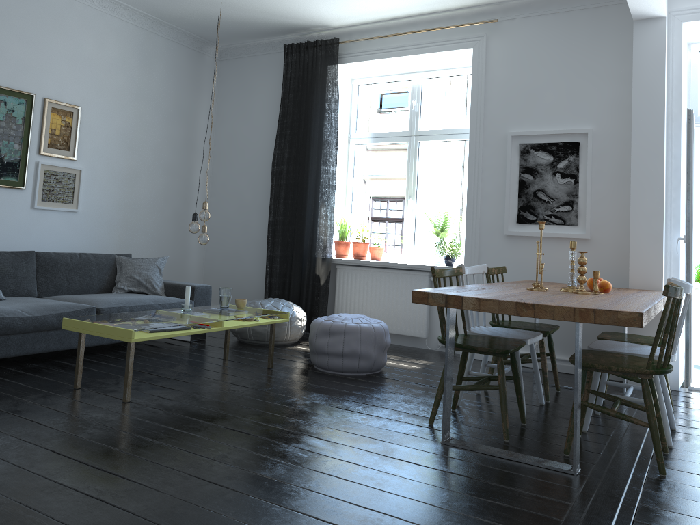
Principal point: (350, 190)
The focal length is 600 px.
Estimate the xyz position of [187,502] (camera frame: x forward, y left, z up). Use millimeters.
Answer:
(2081, 561, -1079)

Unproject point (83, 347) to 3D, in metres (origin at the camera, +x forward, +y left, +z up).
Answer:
(3.49, 1.55, -0.91)

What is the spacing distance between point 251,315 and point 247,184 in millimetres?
2987

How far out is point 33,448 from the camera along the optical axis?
8.20 ft

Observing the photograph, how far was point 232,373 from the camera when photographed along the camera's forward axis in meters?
4.09

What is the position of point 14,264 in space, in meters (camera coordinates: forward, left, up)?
(4.60, 2.57, -0.57)

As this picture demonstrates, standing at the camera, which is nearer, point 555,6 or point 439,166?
point 555,6

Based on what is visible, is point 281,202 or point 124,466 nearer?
point 124,466

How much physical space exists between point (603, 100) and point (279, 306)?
3226mm

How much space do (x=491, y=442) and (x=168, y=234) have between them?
445 cm

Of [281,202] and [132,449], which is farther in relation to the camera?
[281,202]

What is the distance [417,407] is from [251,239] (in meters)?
3.48

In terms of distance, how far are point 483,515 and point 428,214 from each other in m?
4.06

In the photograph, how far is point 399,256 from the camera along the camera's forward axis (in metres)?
6.17

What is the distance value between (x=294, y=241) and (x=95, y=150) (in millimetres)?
2087

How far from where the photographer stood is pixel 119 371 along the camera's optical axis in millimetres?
3959

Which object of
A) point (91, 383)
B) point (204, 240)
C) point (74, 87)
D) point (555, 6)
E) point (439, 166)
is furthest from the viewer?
point (439, 166)

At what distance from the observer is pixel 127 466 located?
2368mm

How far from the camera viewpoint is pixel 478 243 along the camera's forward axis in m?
5.25

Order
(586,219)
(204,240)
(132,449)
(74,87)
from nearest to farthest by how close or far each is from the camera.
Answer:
(132,449) < (204,240) < (586,219) < (74,87)

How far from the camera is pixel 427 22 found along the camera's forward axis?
226 inches

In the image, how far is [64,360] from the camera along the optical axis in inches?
165

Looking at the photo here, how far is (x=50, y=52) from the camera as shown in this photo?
5.28 m
